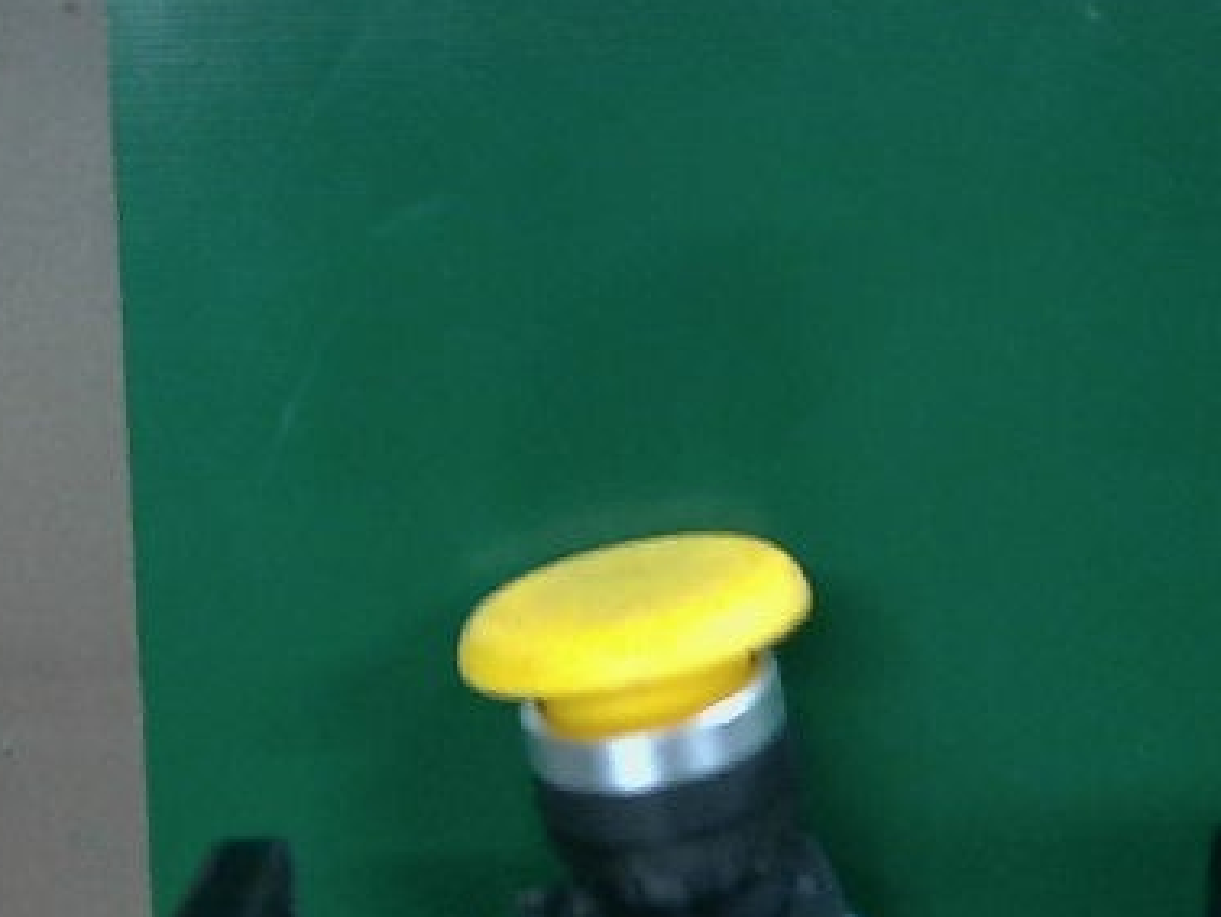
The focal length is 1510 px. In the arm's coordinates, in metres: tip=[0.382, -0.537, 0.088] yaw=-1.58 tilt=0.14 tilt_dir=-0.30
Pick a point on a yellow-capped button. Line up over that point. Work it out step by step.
Yellow-capped button: pixel (629, 633)
Spot straight below the gripper: (742, 866)
Error right in the image ≈ -0.012 m
Error up in the image ≈ 0.027 m
Image right, in the arm's axes = (cos(yaw), sin(yaw)) = (cos(-1.58), sin(-1.58)) = (-0.009, -1.000)
Image up, in the arm's axes = (-sin(yaw), cos(yaw)) = (1.000, -0.009)
Move = error right × image right + error up × image up = -0.012 × (-0.009, -1.000) + 0.027 × (1.000, -0.009) = (0.027, 0.012) m
New position = tip + move = (0.382, -0.537) + (0.027, 0.012) = (0.409, -0.525) m
Length of the move = √(0.027² + 0.012²) = 0.030 m
Already lined up (within 0.02 m)? 0.030 ≥ 0.02, so no
